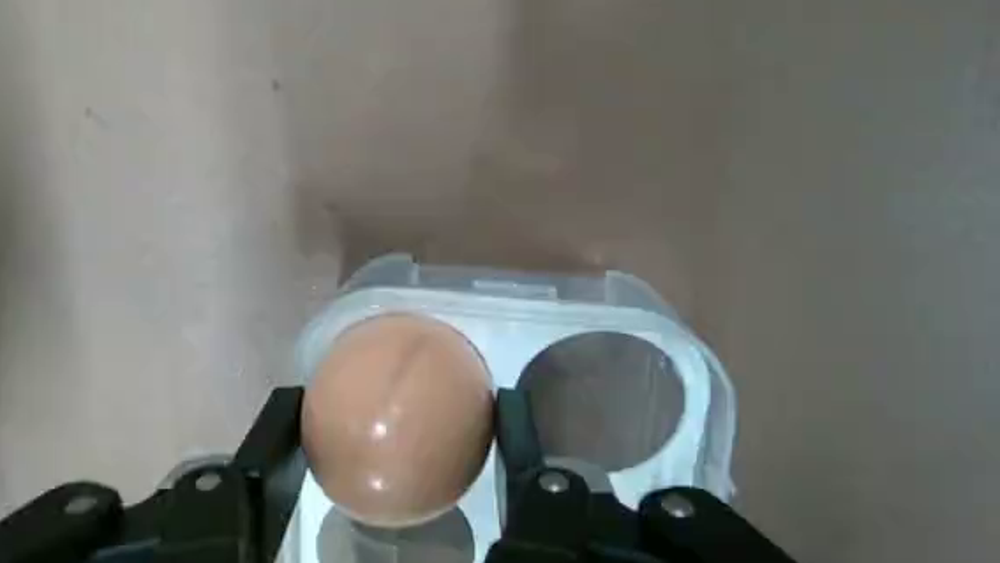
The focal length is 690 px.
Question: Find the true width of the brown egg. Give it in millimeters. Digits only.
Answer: 38

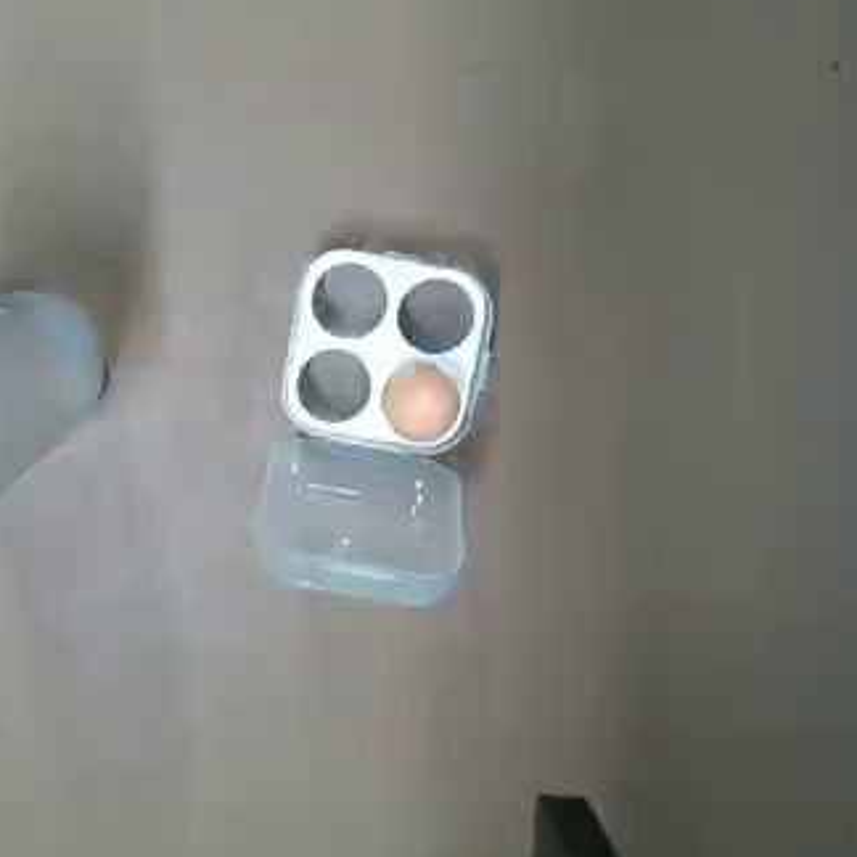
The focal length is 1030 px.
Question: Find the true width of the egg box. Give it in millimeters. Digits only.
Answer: 95

